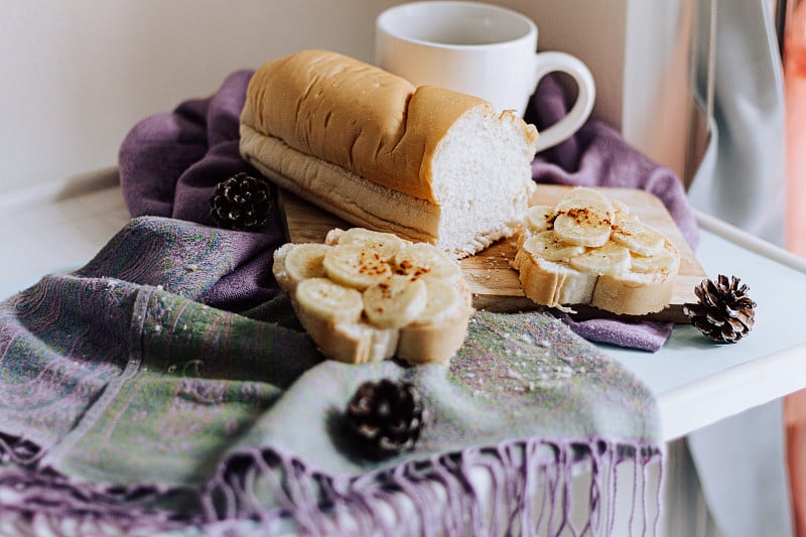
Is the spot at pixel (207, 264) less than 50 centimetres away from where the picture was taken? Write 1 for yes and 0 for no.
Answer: 0
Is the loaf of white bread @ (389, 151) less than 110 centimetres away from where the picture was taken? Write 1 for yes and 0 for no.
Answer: 1
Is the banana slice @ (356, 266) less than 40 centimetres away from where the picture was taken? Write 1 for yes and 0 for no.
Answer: 0
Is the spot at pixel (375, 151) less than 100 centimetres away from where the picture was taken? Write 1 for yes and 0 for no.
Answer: 1
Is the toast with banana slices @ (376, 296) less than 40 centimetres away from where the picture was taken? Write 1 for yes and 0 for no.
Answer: 0
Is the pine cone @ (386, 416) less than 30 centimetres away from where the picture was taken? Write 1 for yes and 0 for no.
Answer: 0
